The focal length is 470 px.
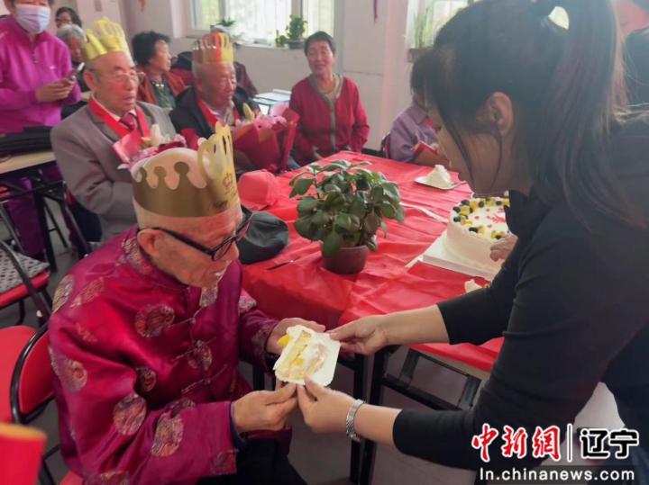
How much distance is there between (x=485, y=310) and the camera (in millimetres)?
1197

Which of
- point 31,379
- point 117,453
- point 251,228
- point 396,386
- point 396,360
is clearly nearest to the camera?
point 117,453

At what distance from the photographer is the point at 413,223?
2.10 metres

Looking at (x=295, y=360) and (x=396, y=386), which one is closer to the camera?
(x=295, y=360)

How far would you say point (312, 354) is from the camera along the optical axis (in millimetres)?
1234

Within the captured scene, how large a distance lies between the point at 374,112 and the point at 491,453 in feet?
16.5

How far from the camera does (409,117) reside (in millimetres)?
3215

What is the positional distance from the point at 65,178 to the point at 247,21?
5.20 m

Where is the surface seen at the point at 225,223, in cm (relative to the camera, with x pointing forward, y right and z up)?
(108, -23, 4)

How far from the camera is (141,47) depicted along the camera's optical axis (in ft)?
12.9

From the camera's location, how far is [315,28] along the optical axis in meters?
5.93

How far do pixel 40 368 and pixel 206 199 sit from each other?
2.11 feet

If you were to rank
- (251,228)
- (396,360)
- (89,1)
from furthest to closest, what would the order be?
(89,1) → (396,360) → (251,228)

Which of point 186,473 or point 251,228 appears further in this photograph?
point 251,228

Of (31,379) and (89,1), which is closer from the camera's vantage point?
(31,379)

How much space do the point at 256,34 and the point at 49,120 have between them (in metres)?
4.02

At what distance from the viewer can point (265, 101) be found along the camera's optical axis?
500 centimetres

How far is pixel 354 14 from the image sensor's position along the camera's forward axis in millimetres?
5137

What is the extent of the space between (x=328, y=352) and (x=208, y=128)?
2.07 m

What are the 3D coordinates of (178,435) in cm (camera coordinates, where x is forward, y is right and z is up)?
(103, -32, -43)

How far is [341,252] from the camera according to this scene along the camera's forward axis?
5.33ft

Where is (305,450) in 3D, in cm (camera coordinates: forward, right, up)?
(196, -8, -87)

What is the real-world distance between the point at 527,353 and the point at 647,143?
39 centimetres
